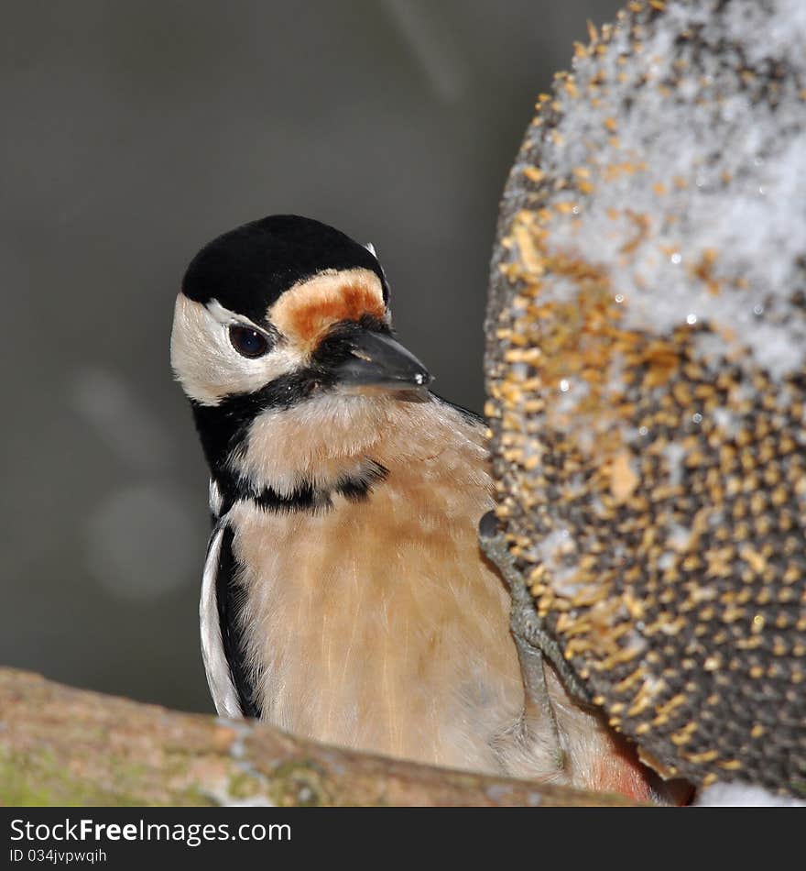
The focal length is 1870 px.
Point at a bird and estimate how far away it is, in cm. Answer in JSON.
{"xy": [358, 526], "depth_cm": 28.7}
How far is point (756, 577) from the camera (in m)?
0.209
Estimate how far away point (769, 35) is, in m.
0.206
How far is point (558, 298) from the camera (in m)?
0.215
